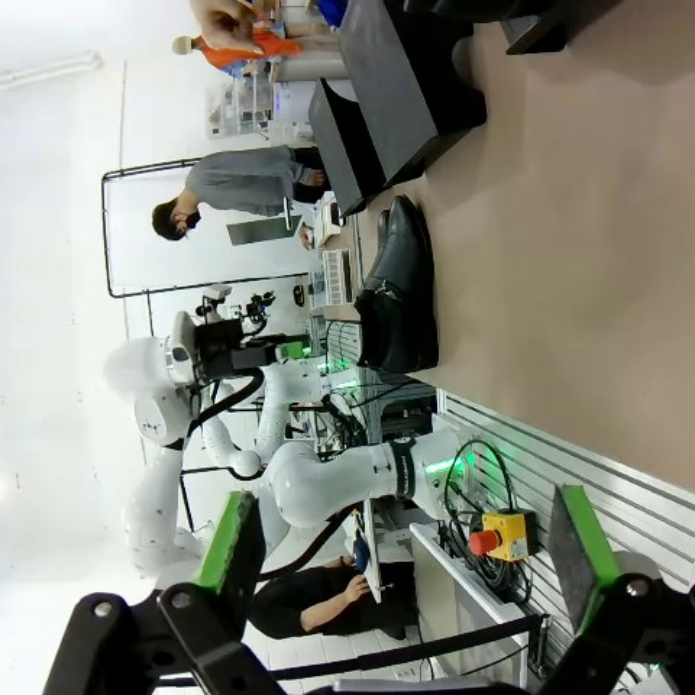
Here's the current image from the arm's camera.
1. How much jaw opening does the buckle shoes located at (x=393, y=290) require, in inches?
4.3 inches
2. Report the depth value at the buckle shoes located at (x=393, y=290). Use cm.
75.5 centimetres
